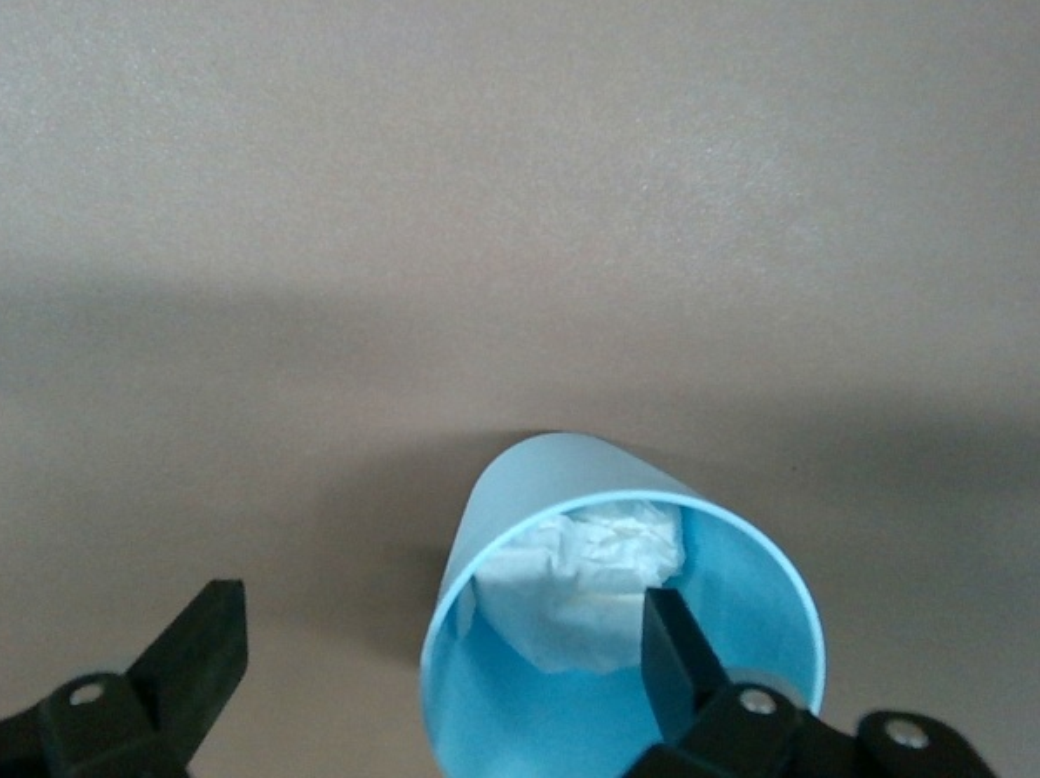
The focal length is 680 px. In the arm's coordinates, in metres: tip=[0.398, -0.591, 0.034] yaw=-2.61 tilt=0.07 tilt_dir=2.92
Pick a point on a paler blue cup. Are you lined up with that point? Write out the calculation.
Paler blue cup: pixel (504, 717)
Going straight down, the gripper lands at: (445, 622)
Error right in the picture ≈ 0.013 m
Error up in the picture ≈ -0.023 m
Picture right, in the arm's axes = (cos(yaw), sin(yaw)) = (cos(-2.61), sin(-2.61)) = (-0.862, -0.507)
Picture up, in the arm's axes = (-sin(yaw), cos(yaw)) = (0.507, -0.862)
Move = error right × picture right + error up × picture up = 0.013 × (-0.862, -0.507) + (-0.023) × (0.507, -0.862) = (-0.023, 0.013) m
New position = tip + move = (0.398, -0.591) + (-0.023, 0.013) = (0.375, -0.578) m
Distance to move = √((-0.023)² + 0.013²) = 0.026 m
Lined up (within 0.02 m)? 0.026 ≥ 0.02, so no
